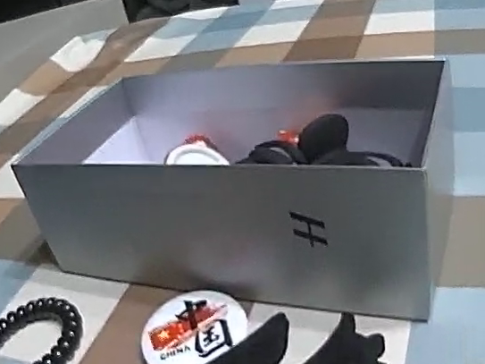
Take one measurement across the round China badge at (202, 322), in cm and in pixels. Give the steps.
Actual span ~ 4.3 cm
Endpoints: (142, 356), (239, 303)
Span in pixels = sqrt((239 - 142)**2 + (356 - 303)**2) = 111 px
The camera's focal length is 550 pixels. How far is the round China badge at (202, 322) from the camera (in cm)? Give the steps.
Depth = focal length * actual span / span in pixels = 550 * 4.3 / 111 = 21.3 cm
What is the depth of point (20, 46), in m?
0.587
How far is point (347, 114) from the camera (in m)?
0.259
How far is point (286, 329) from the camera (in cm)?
19.7
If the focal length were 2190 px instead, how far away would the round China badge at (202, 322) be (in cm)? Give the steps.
Depth = focal length * actual span / span in pixels = 2190 * 4.3 / 111 = 84.8 cm
